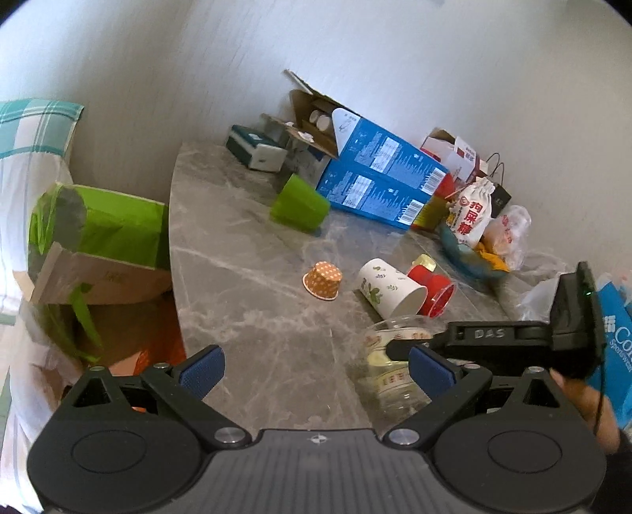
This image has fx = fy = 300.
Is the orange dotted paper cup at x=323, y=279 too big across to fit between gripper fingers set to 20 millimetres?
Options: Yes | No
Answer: Yes
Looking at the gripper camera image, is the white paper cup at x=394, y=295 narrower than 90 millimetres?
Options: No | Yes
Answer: Yes
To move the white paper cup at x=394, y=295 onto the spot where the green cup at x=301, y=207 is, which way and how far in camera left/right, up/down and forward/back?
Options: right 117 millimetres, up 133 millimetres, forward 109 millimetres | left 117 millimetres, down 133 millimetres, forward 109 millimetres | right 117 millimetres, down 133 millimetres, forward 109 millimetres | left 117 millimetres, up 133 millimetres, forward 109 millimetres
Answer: left 117 millimetres, up 133 millimetres, forward 109 millimetres
